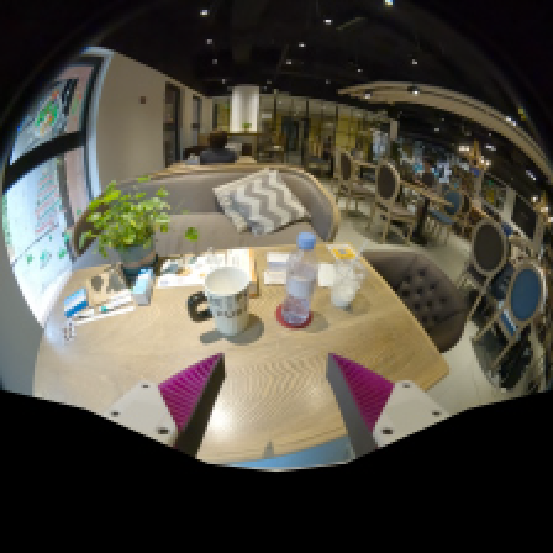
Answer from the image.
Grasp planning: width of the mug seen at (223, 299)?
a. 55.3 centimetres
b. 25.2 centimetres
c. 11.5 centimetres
c. 11.5 centimetres
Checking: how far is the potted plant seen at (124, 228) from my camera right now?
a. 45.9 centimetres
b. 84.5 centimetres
a. 45.9 centimetres
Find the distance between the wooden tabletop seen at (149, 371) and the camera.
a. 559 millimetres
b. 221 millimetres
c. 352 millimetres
c. 352 millimetres
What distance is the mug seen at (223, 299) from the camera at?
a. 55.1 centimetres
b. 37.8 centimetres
b. 37.8 centimetres
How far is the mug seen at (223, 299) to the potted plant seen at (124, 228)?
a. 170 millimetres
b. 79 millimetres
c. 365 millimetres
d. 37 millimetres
c. 365 millimetres
